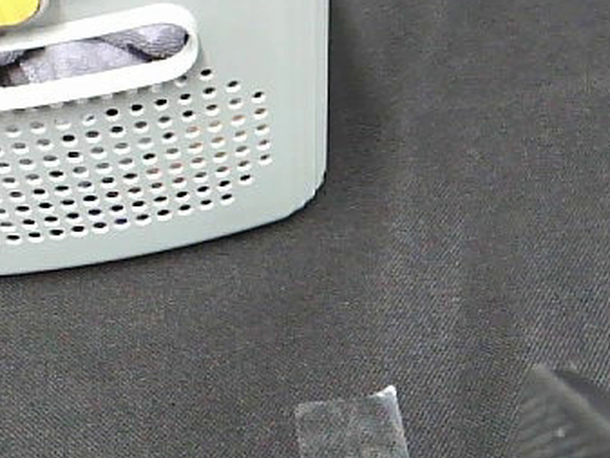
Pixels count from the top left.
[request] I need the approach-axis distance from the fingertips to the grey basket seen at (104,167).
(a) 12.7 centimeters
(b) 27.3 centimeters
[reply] (b)
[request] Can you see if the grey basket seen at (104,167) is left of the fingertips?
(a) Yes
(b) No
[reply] (a)
